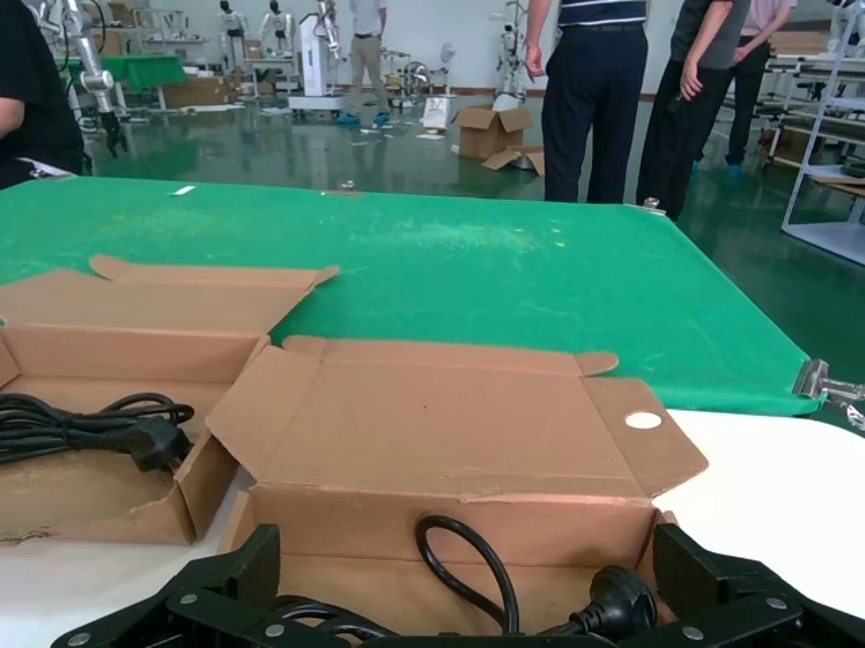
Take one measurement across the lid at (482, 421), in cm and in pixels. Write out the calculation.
Real size ~ 31.7 cm
Edge pixels: (216, 407), (683, 433)
Apparent size = sqrt((683 - 216)**2 + (433 - 407)**2) = 468 px
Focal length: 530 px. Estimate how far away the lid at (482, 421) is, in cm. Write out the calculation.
Distance = focal length * real size / apparent size = 530 * 31.7 / 468 = 35.9 cm
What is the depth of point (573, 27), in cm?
179.2
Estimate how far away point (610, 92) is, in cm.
183.6
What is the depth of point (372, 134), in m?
5.061
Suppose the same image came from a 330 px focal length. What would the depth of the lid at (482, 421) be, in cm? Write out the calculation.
Distance = focal length * real size / apparent size = 330 * 31.7 / 468 = 22.4 cm
